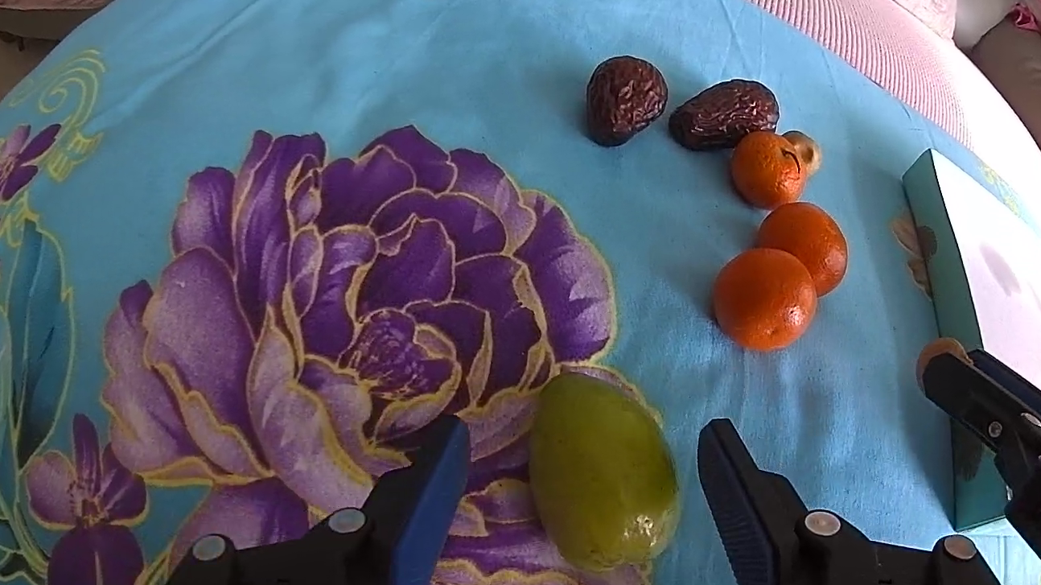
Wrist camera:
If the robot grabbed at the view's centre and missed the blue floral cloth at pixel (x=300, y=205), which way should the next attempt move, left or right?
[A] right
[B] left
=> B
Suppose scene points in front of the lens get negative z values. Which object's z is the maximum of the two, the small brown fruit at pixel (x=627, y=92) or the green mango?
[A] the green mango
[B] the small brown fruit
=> A
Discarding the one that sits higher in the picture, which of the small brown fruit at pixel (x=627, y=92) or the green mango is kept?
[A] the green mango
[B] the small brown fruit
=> A
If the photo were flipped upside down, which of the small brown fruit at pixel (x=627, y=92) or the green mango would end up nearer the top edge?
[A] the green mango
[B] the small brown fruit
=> A
